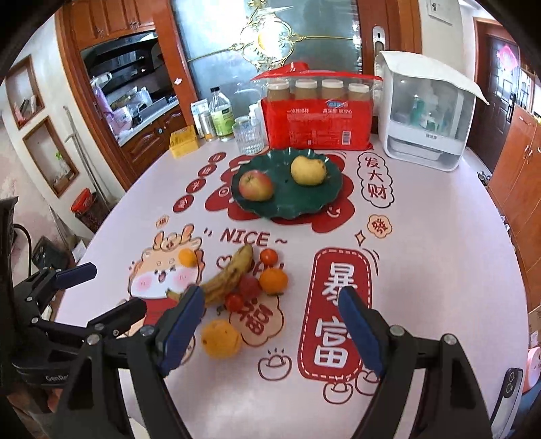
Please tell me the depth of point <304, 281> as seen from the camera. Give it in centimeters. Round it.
Approximately 30 centimeters.
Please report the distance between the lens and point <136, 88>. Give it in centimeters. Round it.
Approximately 116 centimeters.
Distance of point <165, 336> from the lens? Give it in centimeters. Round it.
Approximately 7 centimeters.
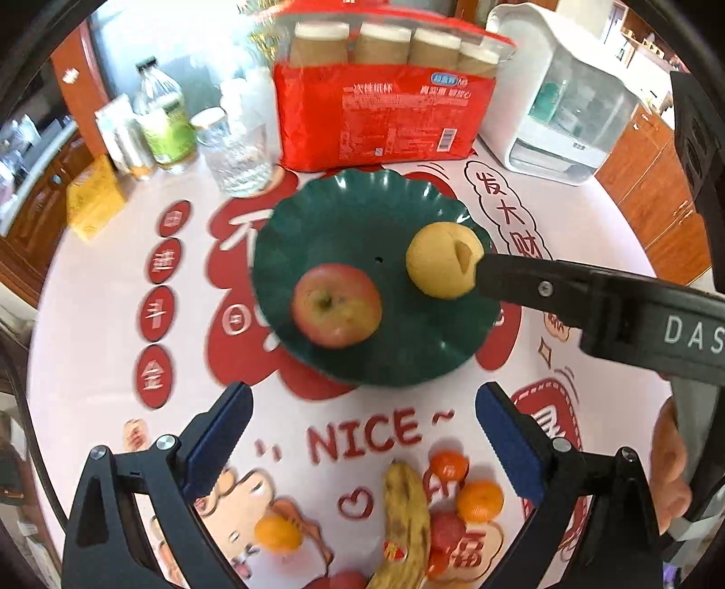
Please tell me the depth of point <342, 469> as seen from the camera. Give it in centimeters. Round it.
Approximately 19 centimeters.
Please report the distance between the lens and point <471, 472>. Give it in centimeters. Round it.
Approximately 20 centimeters.
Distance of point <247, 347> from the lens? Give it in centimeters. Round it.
Approximately 23 centimeters.
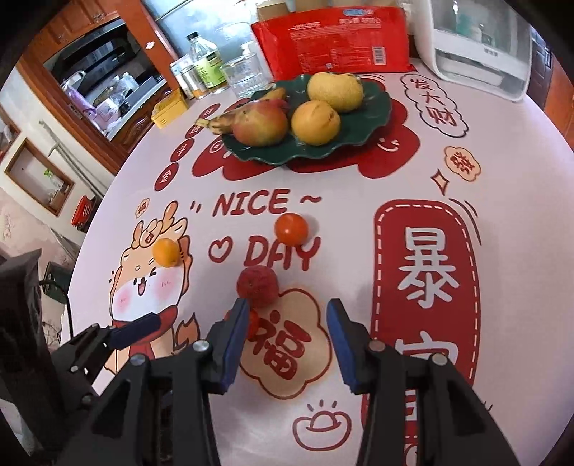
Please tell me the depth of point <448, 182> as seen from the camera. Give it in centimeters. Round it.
Approximately 17 centimeters.
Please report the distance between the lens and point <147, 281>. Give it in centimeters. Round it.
Approximately 23 centimeters.
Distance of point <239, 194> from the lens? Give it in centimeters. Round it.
Approximately 24 centimeters.
